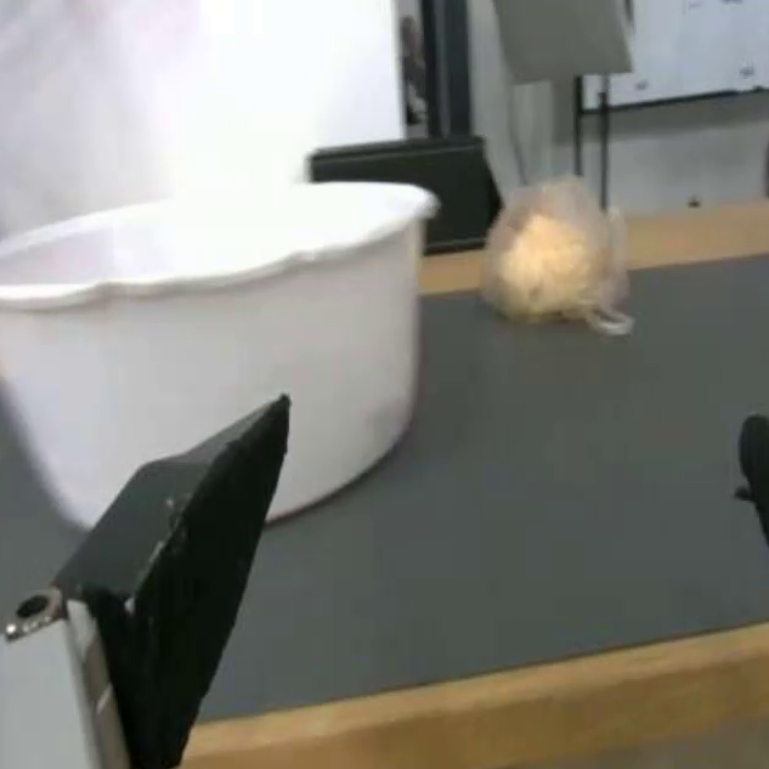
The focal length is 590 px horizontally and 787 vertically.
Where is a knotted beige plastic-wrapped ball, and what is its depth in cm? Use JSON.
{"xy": [554, 246], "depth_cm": 44.9}
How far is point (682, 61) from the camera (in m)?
2.742
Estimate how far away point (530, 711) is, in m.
0.191
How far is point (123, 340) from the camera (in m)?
0.223
